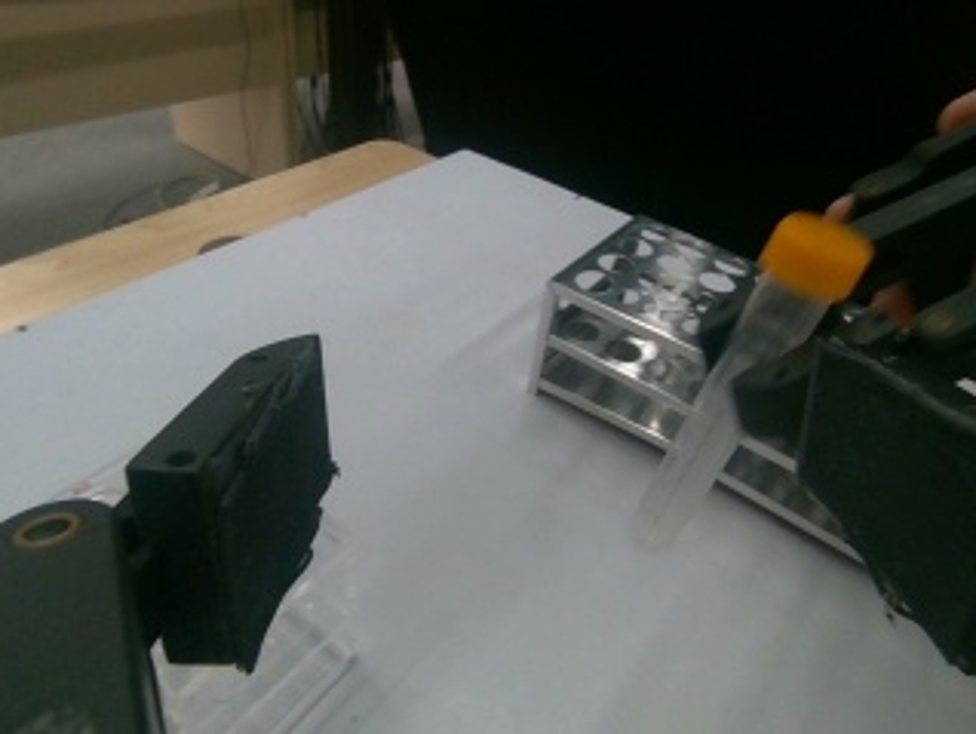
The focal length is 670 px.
**Question:** How wide should I open the fingers to get around the orange cap at x=814, y=256, in centimetres? A rough figure will do.
**Answer:** 2

**Question:** distance from camera to the orange cap at x=814, y=256, in centimetres? A rough figure will do.
**Answer:** 14

